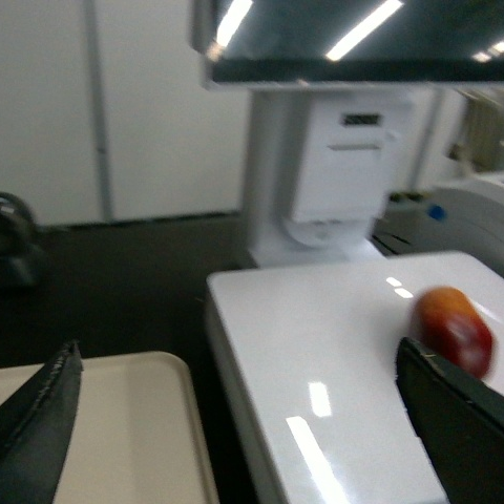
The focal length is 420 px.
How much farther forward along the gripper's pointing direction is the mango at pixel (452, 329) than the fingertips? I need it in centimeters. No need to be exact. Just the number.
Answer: 20
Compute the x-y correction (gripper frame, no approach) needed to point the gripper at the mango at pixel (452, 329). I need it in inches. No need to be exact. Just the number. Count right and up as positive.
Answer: (8, -6)
